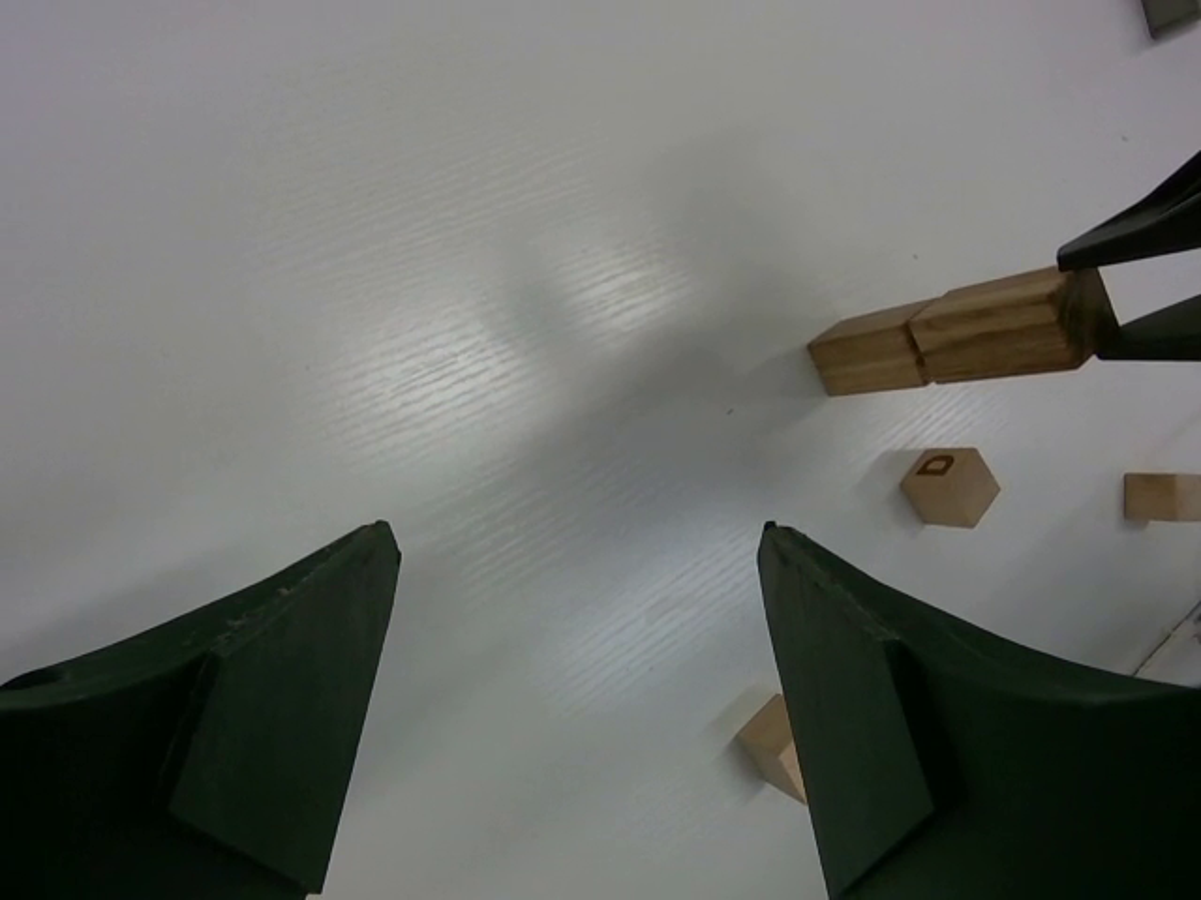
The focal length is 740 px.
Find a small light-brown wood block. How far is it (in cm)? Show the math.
Position in the image: (948, 486)
Opposite edges: (925, 521), (978, 451)
Span in pixels = √((978 − 925)² + (521 − 451)²) = 88 px
True span ≈ 4.5 cm
Depth = focal length × true span ÷ span in pixels = 740 × 4.5 ÷ 88 = 37.8 cm
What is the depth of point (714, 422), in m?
0.334
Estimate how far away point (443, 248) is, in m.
0.281
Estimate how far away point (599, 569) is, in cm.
30.7
